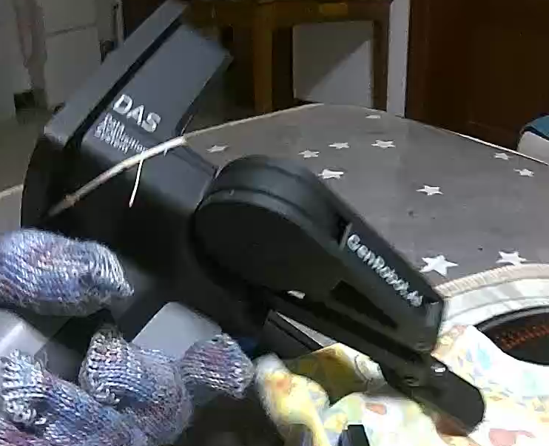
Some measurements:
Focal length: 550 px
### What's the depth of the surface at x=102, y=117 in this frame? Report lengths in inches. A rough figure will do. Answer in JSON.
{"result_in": 6}

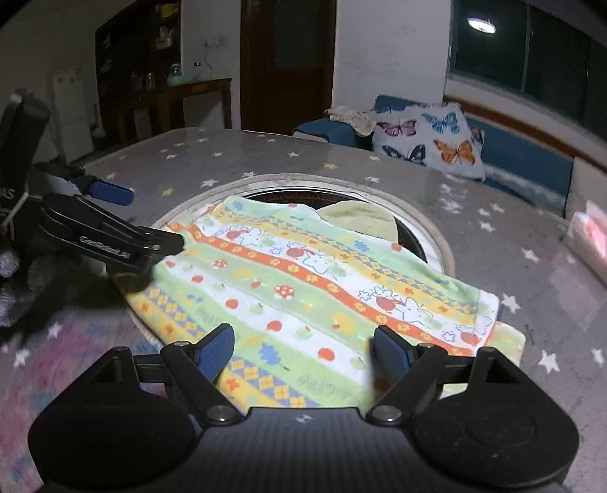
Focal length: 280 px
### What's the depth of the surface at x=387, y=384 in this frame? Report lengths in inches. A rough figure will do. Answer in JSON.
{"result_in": 5}

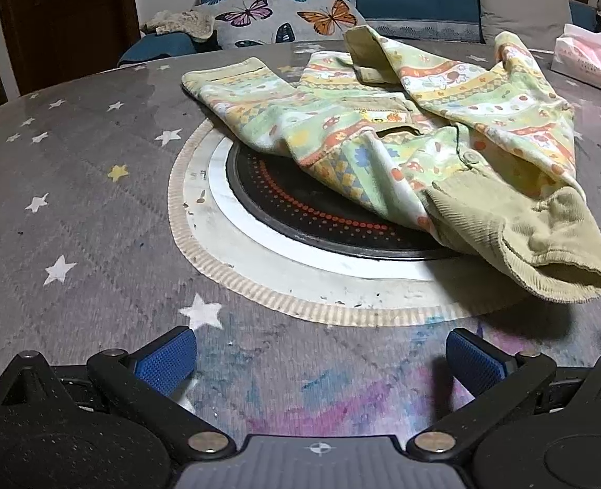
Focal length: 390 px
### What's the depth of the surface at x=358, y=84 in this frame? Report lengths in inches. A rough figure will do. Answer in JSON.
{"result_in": 15}

